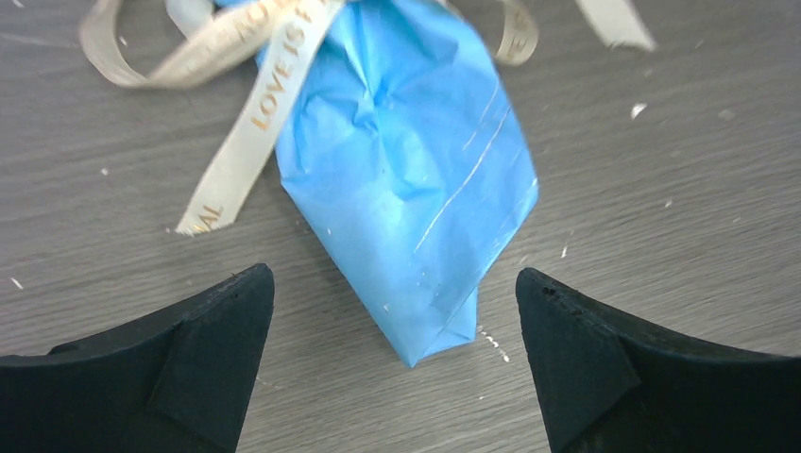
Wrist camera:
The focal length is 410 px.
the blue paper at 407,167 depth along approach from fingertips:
0.07 metres.
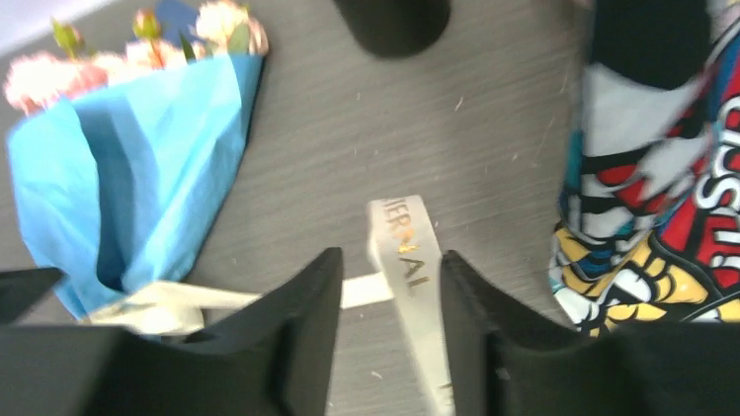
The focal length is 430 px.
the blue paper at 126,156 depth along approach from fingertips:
0.22 metres.
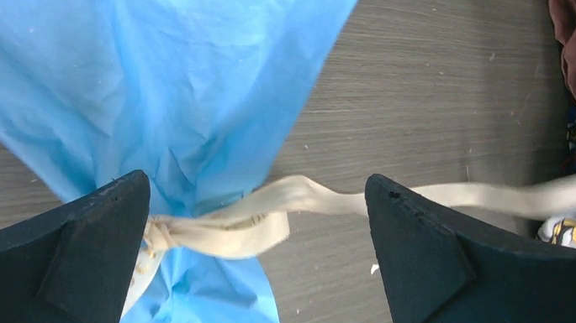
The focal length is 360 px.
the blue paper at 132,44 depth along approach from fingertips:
0.06 metres.
